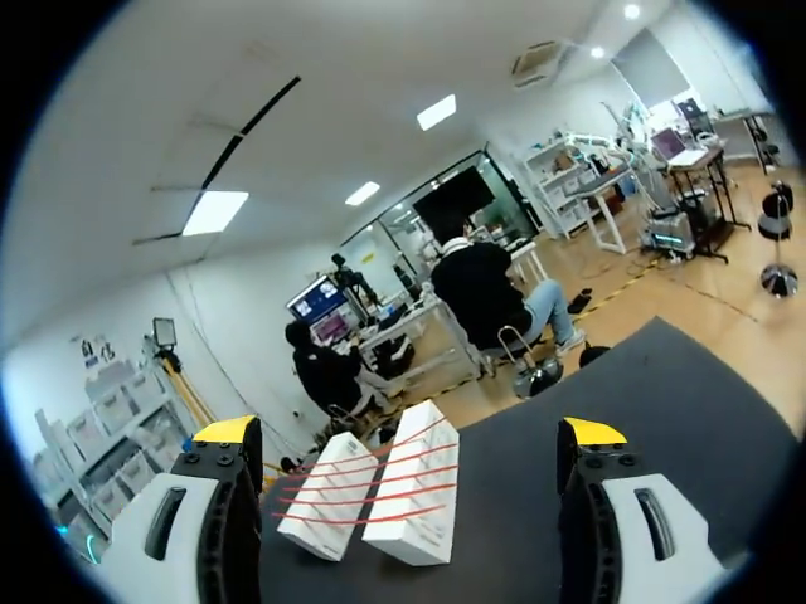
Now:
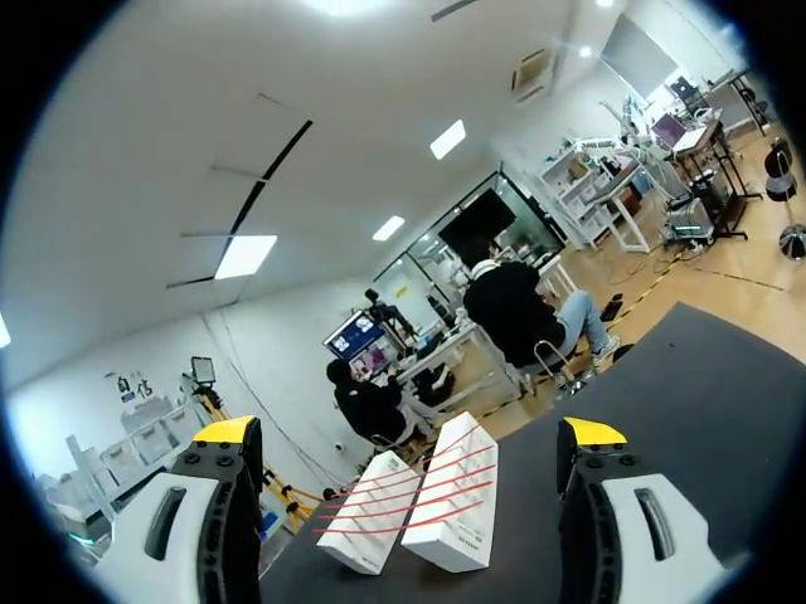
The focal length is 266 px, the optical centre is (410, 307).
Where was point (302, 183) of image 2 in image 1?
[281, 140]
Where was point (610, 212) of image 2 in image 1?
[590, 207]
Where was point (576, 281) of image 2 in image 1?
[547, 270]
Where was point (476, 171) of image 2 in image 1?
[460, 147]
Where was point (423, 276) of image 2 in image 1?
[392, 244]
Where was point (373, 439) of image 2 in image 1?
[330, 410]
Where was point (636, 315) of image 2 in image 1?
[604, 313]
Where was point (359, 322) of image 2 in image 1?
[323, 287]
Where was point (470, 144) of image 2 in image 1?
[458, 119]
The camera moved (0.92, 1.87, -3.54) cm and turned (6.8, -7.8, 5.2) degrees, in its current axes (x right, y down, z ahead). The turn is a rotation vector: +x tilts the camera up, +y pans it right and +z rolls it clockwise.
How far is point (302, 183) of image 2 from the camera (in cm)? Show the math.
Same point in image 1: (281, 140)
Lens distortion: too large to triangulate
Depth ≈ 214.5 cm
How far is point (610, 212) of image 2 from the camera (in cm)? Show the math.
Same point in image 1: (590, 207)
Lens distortion: too large to triangulate
Depth ≈ 326.0 cm
